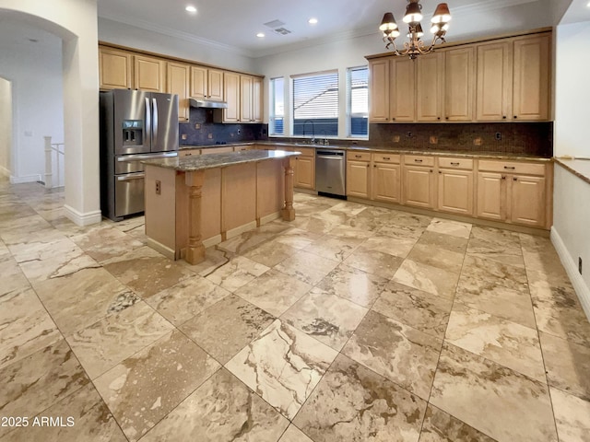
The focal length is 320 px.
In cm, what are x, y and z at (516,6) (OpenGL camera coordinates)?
(301, 291, -441)

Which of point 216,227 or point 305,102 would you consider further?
point 305,102

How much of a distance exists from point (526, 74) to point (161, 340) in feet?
16.5

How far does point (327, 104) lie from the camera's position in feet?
21.7

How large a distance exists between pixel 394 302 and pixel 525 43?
3.92m

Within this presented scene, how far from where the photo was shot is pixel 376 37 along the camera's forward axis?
221 inches

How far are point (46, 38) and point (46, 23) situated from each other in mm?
3605

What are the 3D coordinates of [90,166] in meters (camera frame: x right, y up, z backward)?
(-2.69, 0.72, -4.27)

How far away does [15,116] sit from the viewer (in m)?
6.91

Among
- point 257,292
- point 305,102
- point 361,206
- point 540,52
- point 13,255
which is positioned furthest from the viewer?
point 305,102

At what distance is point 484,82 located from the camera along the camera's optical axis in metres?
4.41

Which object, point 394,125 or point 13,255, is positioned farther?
point 394,125

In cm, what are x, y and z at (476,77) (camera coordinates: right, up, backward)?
(249, 197, -446)

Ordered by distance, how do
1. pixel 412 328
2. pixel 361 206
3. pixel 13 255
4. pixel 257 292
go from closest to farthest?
pixel 412 328
pixel 257 292
pixel 13 255
pixel 361 206

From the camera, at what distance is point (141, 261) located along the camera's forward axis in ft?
10.4

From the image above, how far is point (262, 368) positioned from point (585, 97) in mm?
4421

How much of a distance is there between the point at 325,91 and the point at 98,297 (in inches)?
223

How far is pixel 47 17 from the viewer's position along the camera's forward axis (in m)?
3.64

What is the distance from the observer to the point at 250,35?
20.2 ft

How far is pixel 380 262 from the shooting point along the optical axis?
10.4 feet

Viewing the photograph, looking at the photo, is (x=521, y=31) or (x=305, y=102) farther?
(x=305, y=102)

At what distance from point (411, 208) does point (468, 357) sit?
353 centimetres

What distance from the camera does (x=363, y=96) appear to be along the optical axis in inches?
240
